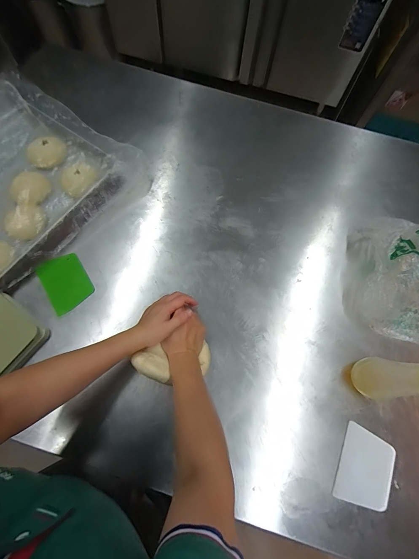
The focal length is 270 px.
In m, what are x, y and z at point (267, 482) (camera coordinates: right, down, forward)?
(0.107, 0.375, 0.505)

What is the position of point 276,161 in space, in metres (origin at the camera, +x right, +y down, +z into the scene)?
(0.184, -0.325, 0.753)

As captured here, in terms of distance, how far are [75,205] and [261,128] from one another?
55.2cm

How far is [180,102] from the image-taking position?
0.816 metres

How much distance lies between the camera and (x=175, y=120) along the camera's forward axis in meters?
0.801

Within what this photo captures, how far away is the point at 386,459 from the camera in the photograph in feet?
1.695

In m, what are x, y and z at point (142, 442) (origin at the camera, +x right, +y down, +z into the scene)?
(-0.127, 0.308, 0.518)

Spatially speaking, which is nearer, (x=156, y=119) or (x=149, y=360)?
(x=149, y=360)

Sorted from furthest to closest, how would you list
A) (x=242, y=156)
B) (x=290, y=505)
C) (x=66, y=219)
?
(x=242, y=156), (x=66, y=219), (x=290, y=505)

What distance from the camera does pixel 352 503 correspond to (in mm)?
495

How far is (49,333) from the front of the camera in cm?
57.9

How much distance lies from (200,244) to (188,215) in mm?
87

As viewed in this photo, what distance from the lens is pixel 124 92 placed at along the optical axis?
0.748 meters

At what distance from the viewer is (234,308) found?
23.95 inches

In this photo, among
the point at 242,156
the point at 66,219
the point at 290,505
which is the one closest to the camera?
the point at 290,505

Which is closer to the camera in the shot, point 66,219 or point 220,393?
point 220,393

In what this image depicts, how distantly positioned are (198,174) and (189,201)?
8.2cm

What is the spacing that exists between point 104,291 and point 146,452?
1.110 ft

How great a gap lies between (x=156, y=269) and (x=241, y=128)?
488 millimetres

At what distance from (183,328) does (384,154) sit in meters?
0.745

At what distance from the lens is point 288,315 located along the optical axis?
61.2 cm

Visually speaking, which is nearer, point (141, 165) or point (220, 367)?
point (220, 367)

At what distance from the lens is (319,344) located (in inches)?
23.37
